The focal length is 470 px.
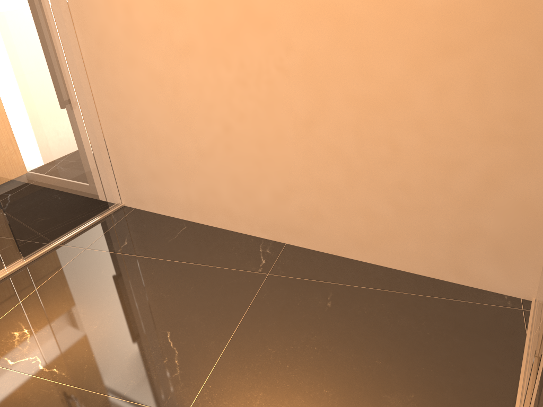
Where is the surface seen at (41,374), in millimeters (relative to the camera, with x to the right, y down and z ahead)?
(-1087, 807, 2218)

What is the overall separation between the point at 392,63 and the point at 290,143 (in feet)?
2.40

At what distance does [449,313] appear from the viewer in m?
2.32

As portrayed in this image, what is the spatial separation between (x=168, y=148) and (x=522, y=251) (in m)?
2.21

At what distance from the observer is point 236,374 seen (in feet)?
6.91

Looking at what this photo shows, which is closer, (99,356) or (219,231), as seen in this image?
(99,356)

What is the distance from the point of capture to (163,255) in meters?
3.04

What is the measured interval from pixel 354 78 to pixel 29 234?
7.54ft

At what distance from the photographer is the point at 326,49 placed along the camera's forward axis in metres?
2.31

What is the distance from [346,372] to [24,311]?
183cm

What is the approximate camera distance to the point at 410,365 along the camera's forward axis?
6.76 ft

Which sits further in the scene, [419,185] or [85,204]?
[85,204]

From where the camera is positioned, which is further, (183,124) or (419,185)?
(183,124)

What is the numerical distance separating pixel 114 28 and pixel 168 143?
2.58ft

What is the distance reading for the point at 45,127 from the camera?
3.06m

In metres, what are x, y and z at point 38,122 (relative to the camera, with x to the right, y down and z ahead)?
(-1.49, -0.52, 3.02)

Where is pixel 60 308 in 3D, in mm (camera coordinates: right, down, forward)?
(-1187, 593, 2649)

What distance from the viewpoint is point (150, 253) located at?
3.08 meters

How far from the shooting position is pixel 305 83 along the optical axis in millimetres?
2453

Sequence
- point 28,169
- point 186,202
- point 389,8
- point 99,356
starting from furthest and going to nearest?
point 186,202 > point 28,169 > point 99,356 > point 389,8

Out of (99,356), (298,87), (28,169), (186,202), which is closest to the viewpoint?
(99,356)

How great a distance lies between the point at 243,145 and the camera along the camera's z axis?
285cm

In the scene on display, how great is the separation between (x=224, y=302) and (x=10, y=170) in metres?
1.59
